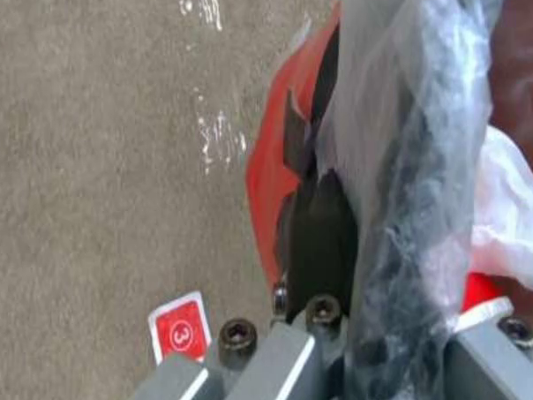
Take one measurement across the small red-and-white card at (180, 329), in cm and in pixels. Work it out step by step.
Physical size ≈ 5.0 cm
Endpoints: (151, 335), (207, 324)
Size in pixels = √((207 - 151)² + (335 - 324)²) = 57 px
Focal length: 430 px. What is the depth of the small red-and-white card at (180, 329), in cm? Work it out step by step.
Distance from the camera = focal length · physical size / size in pixels = 430 · 5.0 / 57 = 37.7 cm
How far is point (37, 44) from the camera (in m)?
0.391
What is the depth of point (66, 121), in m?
0.390
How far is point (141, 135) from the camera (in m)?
0.407
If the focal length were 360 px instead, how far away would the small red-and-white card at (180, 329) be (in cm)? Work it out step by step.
Distance from the camera = focal length · physical size / size in pixels = 360 · 5.0 / 57 = 31.6 cm
